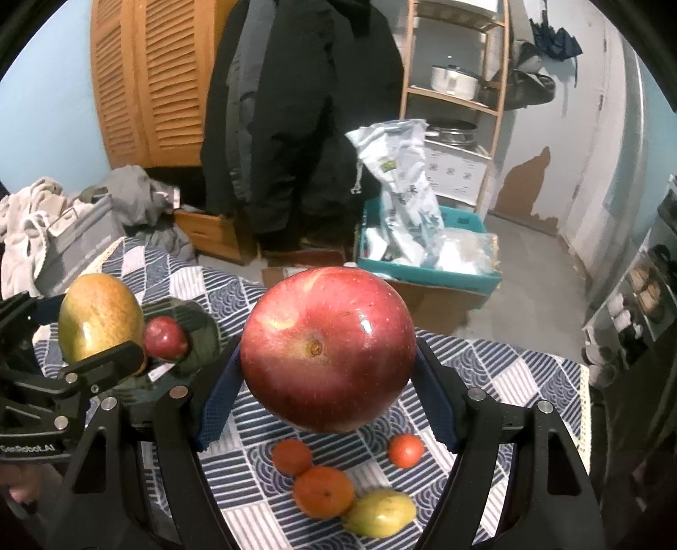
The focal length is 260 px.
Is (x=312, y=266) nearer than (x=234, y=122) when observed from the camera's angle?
No

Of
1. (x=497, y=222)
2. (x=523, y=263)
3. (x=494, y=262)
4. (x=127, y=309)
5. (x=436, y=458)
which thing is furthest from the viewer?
(x=497, y=222)

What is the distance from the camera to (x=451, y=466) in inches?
9.92

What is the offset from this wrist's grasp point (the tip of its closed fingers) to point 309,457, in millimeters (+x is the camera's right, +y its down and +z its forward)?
(-21, 171, 113)

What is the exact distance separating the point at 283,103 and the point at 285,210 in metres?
0.276

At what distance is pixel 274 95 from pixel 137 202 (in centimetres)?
61.2

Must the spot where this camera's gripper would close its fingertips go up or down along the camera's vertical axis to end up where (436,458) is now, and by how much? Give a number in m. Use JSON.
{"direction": "down", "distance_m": 0.214}

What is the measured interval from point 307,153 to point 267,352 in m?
0.598

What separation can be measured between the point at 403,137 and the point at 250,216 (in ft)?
1.437

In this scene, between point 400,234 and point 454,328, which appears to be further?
point 454,328

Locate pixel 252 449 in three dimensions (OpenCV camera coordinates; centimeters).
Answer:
(-9.1, 21.5, 25.9)

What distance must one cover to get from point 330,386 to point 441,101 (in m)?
1.040

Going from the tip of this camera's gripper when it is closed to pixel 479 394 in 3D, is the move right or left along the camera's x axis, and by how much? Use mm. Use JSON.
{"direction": "right", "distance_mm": 48}

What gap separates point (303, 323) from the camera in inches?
3.57

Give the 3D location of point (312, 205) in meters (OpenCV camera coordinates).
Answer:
(-0.040, -0.187, 0.705)

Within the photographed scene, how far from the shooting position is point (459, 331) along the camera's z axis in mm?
831

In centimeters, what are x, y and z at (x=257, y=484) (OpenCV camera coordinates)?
(-8.3, 25.0, 22.6)

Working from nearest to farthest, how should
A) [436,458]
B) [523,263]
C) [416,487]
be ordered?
[416,487]
[436,458]
[523,263]

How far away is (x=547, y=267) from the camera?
1112mm

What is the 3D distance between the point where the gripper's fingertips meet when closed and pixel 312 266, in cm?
70.8

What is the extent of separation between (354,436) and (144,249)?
1.938ft

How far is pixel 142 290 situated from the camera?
17.95 inches

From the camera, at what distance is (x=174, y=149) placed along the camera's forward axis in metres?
0.725

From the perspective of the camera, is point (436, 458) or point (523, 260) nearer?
point (436, 458)

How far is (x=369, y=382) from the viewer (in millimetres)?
81

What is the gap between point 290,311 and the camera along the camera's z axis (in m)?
0.094

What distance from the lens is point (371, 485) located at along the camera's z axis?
0.243 m
